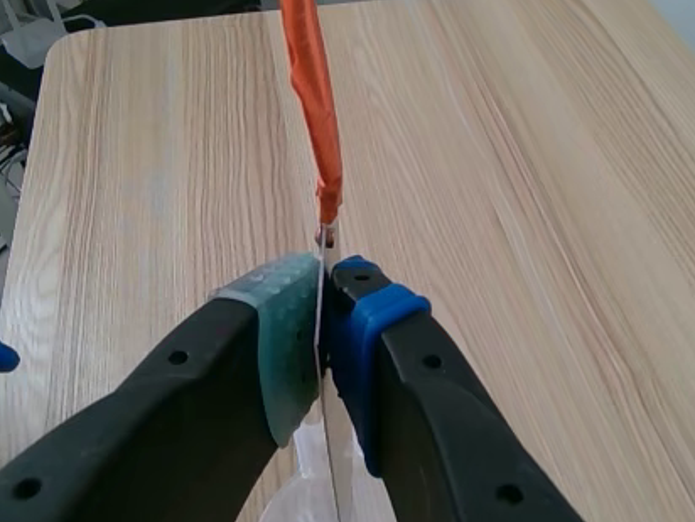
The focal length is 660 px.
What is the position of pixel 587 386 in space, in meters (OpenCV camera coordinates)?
(0.145, 0.075, 0.389)

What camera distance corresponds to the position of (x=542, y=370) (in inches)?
15.61

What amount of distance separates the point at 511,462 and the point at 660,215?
45.9 cm

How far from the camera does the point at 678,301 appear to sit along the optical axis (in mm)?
424

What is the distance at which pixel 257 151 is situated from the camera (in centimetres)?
53.2

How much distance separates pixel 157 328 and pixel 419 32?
1.251 ft

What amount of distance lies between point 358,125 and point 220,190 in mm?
127

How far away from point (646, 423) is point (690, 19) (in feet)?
2.283

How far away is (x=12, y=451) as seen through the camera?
378mm

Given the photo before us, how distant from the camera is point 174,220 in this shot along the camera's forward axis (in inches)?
19.26

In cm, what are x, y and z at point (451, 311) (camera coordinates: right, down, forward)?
(6.8, 3.3, 42.8)

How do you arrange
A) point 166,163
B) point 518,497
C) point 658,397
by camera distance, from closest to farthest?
point 518,497 → point 658,397 → point 166,163

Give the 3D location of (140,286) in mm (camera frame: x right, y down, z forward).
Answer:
(-138, 17, 452)

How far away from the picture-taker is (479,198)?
0.492m

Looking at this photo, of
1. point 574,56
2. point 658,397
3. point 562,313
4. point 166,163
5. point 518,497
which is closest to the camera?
point 518,497

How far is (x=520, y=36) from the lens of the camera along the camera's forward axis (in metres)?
0.622

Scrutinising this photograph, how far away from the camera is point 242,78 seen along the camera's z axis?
595mm

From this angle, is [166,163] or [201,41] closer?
[166,163]

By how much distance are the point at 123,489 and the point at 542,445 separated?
1.091 feet

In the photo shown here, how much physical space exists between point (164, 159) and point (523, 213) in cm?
28.2

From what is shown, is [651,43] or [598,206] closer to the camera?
[598,206]

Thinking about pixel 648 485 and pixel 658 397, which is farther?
pixel 658 397

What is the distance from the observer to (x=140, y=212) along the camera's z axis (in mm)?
496
